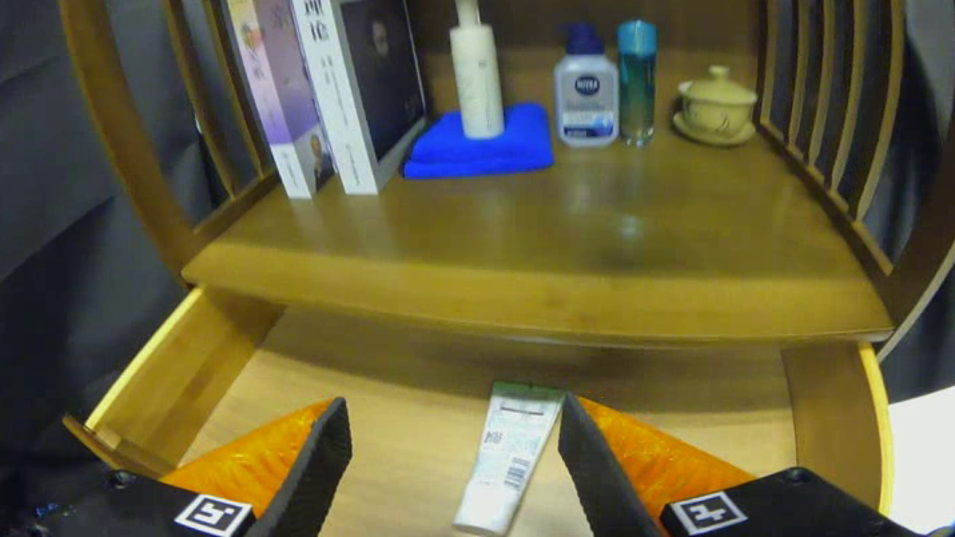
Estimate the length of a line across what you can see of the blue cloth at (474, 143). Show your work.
True size: about 13.0 cm
Edge pixels: (411, 151), (548, 134)
Apparent size = sqrt((548 - 411)^2 + (151 - 134)^2) = 138 px
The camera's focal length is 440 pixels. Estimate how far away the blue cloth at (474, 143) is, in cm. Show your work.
Distance = focal length * true size / apparent size = 440 * 13.0 / 138 = 41.4 cm
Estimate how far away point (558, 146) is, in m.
0.420
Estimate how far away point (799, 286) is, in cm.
20.9
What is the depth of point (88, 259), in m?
0.637
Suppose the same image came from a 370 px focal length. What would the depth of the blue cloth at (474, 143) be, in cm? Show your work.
Distance = focal length * true size / apparent size = 370 * 13.0 / 138 = 34.9 cm
